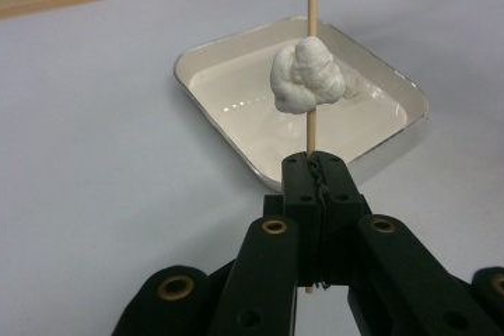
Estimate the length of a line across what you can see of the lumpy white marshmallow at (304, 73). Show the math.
True span ≈ 2.5 cm
Edge pixels: (295, 45), (315, 107)
Span in pixels = √((315 − 295)² + (107 − 45)²) = 65 px
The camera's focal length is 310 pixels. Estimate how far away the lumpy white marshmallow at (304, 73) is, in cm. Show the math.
Distance = focal length × true span ÷ span in pixels = 310 × 2.5 ÷ 65 = 11.9 cm
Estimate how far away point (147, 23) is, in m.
0.283
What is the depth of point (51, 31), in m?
0.261
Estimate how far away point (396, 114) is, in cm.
24.0
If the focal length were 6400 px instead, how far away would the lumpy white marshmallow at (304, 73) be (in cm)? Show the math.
Distance = focal length × true span ÷ span in pixels = 6400 × 2.5 ÷ 65 = 246.2 cm
